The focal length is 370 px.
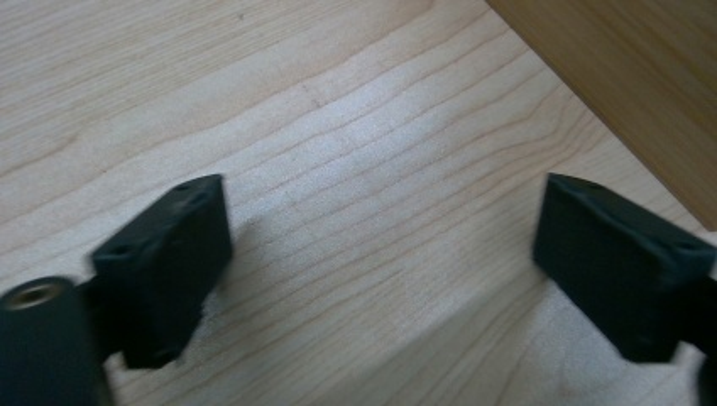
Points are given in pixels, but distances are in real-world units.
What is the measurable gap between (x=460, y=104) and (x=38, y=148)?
129mm

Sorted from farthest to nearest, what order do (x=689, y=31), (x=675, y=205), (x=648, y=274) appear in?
(x=675, y=205), (x=689, y=31), (x=648, y=274)

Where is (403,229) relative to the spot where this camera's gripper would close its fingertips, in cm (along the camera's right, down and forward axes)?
(0.2, 0.5, -1.0)

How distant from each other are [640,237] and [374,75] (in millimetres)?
86

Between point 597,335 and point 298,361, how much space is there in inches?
2.96

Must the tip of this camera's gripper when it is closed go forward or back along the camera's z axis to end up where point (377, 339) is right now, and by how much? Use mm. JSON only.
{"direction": "back", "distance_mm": 21}

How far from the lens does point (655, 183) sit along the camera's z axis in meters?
0.106

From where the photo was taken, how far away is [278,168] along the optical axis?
107 mm

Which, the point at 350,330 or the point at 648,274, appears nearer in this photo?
the point at 648,274

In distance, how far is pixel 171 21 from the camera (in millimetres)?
127

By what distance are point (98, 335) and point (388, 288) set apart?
62mm

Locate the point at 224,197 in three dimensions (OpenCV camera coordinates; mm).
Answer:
(-32, -1, 86)

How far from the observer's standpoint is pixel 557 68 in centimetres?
11.9

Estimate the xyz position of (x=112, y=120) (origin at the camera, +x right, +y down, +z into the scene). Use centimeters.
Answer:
(-7.6, -2.5, 11.2)

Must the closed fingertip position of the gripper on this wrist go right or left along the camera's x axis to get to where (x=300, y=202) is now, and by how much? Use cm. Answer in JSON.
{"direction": "left", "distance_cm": 2.6}

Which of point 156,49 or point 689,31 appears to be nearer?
point 689,31

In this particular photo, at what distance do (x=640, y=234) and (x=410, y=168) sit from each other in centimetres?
5.9

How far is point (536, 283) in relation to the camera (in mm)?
96

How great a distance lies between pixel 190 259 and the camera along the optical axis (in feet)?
0.232

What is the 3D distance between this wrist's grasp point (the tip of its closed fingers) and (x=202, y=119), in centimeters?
6.5

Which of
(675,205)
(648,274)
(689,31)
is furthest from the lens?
(675,205)

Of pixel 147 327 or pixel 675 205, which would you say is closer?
pixel 147 327

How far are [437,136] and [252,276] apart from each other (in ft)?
0.220

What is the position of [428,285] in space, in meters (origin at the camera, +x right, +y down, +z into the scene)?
(0.018, 0.021, 0.096)

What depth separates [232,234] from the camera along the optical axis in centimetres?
9.9

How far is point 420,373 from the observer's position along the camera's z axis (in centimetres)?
8.8

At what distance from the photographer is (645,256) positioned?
60mm
